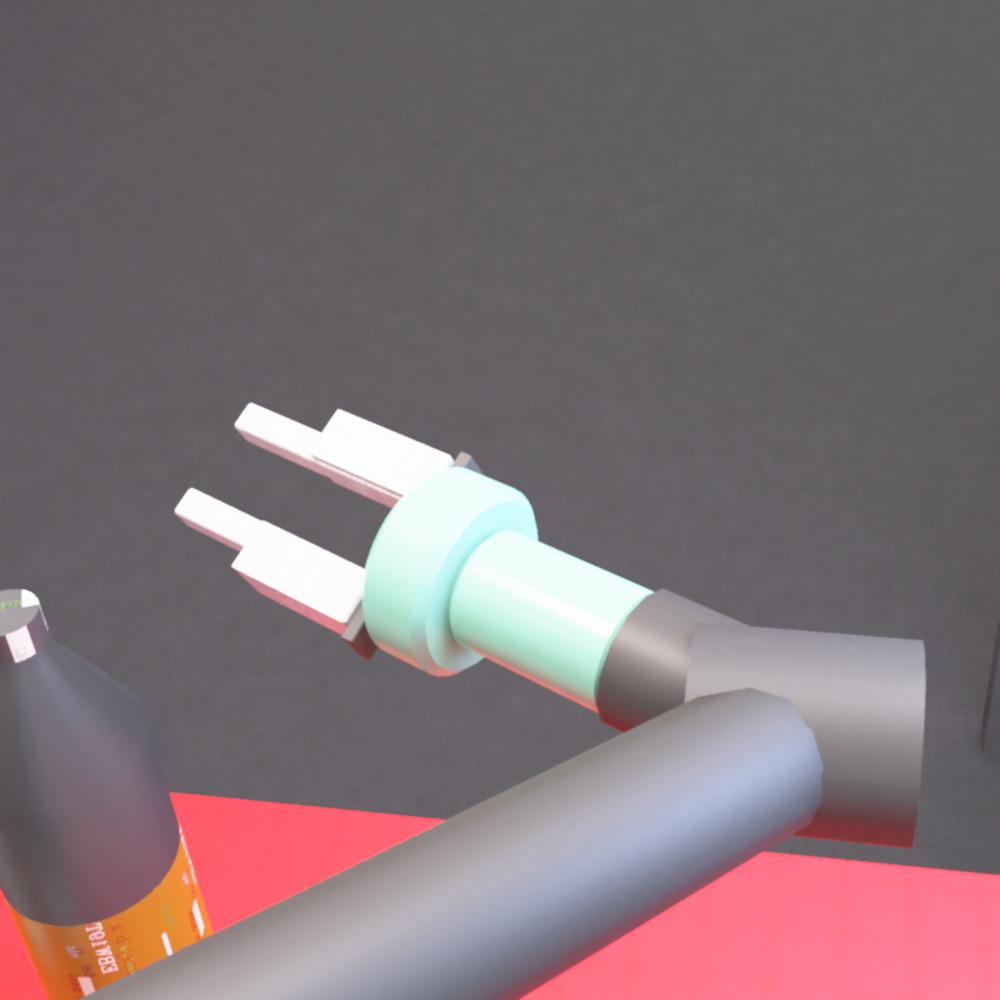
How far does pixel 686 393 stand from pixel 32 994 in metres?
2.07

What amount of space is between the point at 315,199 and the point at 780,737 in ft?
10.28

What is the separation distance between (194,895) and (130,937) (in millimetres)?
47

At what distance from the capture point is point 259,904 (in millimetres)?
918

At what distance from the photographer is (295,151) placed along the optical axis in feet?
12.22

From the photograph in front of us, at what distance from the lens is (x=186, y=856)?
2.526ft

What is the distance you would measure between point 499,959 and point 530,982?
20 mm

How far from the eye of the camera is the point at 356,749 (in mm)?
2177

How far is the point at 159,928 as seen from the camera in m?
0.75

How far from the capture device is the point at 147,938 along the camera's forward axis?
0.75m

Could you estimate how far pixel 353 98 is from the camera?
394.4 cm

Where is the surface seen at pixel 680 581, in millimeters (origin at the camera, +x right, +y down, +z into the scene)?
(278, 125, 2403)

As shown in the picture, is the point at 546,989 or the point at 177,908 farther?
the point at 546,989

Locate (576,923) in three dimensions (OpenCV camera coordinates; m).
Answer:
(0.022, 0.123, 0.454)

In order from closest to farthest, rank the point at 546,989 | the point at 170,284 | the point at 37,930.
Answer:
the point at 37,930 → the point at 546,989 → the point at 170,284

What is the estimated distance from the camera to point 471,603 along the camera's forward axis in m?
0.61

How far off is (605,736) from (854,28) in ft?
8.42

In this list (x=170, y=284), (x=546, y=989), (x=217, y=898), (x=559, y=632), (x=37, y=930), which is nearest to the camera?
(x=559, y=632)

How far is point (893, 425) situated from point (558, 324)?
690 millimetres

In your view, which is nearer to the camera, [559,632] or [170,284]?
[559,632]

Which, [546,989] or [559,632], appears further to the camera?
[546,989]

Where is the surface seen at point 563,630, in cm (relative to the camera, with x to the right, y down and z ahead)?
(2.4, 4.9, 58.6)

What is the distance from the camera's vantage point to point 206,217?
3.49 metres
